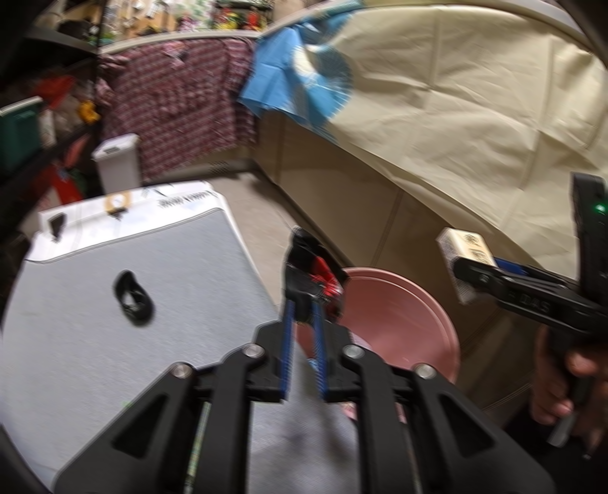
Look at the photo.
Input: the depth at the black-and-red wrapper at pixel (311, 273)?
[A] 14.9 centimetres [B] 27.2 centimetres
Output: [A]
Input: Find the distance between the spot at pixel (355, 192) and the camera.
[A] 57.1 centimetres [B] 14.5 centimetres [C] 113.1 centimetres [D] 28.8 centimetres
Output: [A]
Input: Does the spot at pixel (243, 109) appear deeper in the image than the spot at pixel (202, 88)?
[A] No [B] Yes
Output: [B]
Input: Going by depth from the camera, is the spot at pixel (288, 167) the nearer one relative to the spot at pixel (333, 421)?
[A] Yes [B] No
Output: [B]
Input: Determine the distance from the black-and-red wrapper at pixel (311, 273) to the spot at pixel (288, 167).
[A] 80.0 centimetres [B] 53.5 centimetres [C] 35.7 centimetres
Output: [A]
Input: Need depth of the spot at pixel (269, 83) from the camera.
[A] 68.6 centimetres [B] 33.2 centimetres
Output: [A]
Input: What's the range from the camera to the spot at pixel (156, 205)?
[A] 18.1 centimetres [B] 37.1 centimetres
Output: [B]
